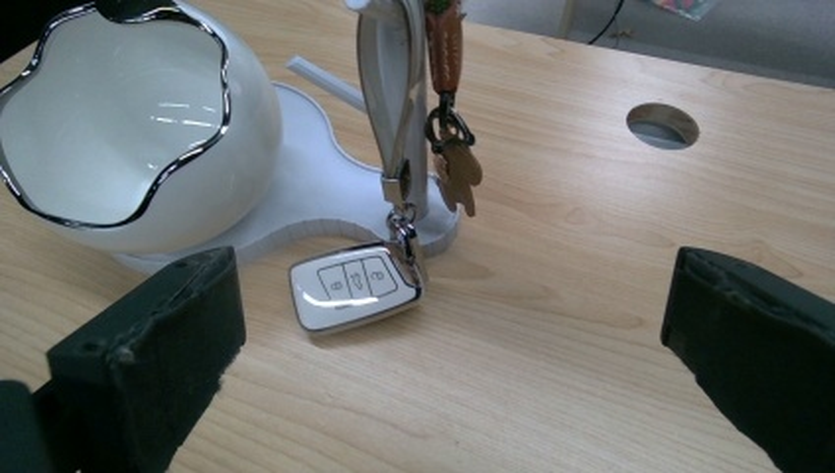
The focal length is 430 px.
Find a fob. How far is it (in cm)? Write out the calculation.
Location: (357, 282)
Endpoints: (294, 301), (418, 270)
Size in pixels = sqrt((418 - 294)**2 + (301 - 270)**2) = 128 px
True size ~ 6.6 cm
Distance = focal length * true size / size in pixels = 430 * 6.6 / 128 = 22.2 cm
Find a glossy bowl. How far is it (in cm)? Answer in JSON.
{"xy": [140, 117], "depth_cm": 25.7}
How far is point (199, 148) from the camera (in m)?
0.184
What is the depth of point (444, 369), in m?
0.216
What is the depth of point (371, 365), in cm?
21.9
